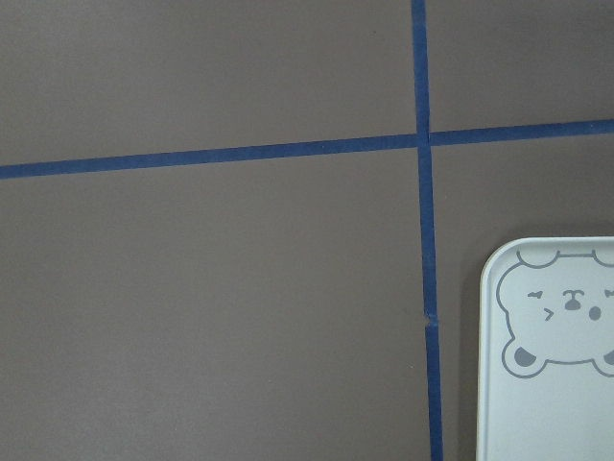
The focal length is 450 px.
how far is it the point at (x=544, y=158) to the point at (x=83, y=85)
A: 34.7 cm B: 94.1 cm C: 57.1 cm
A
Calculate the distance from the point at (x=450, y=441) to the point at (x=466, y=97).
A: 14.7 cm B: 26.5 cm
B
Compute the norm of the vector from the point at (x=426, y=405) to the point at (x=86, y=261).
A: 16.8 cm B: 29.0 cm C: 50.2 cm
B
